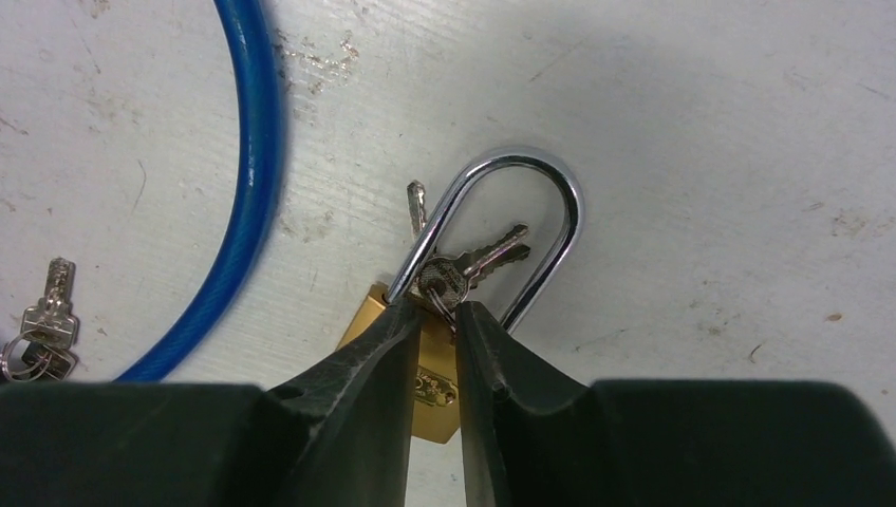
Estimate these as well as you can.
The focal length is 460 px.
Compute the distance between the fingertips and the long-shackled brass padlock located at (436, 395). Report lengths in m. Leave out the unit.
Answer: 0.041
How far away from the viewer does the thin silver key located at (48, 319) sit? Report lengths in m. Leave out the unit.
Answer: 0.182
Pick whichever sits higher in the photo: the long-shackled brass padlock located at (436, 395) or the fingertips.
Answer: the fingertips
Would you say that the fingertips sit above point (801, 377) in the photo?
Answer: yes
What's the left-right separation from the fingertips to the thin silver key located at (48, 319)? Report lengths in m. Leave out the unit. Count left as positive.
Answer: 0.157
